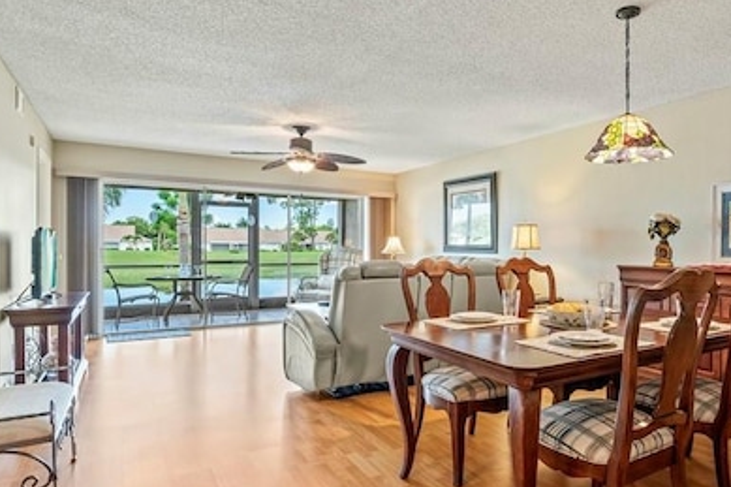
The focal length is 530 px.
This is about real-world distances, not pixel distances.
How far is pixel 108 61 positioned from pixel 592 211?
4052 mm

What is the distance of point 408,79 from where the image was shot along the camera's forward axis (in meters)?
3.91

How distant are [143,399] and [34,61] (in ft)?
7.90

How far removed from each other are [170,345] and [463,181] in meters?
3.97

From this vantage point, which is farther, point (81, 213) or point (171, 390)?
point (81, 213)

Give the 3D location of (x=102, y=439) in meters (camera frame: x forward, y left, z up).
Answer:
(3.30, 1.47, -1.13)

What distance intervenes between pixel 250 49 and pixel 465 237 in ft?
13.3

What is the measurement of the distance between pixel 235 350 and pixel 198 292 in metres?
2.89

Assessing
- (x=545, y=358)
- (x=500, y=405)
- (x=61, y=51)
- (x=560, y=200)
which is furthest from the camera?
(x=560, y=200)

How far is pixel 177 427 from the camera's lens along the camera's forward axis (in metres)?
3.46

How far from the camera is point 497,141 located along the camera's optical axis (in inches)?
233

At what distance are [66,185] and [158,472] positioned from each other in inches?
202

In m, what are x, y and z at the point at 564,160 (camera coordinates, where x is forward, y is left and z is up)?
(5.18, -2.05, 0.84)

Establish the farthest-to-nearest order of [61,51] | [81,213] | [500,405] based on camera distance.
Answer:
1. [81,213]
2. [61,51]
3. [500,405]

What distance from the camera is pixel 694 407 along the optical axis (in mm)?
1912

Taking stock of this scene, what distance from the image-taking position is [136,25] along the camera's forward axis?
10.5 feet

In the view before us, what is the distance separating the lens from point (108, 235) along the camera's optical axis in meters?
8.22

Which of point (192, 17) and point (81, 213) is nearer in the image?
point (192, 17)

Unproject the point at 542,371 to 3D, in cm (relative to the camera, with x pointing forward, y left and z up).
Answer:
(168, -59, -43)

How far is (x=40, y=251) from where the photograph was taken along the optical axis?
4.05 metres

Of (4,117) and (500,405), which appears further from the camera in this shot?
(4,117)

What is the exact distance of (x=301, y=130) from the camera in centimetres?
549

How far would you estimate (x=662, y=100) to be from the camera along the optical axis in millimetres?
4030
